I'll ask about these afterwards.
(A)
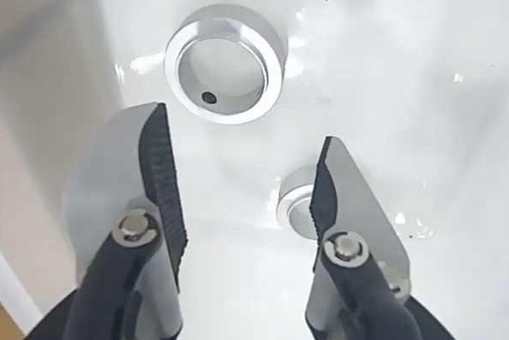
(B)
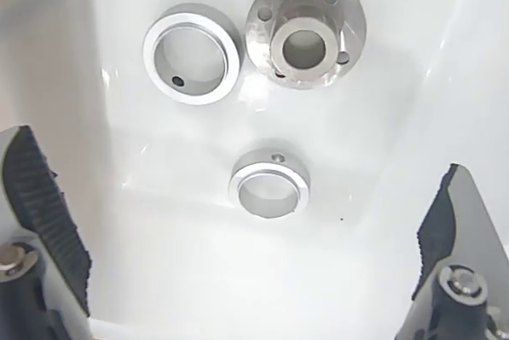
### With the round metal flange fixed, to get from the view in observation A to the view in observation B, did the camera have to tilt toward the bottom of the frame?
No.

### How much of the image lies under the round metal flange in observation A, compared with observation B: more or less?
More.

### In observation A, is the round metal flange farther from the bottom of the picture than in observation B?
Yes.

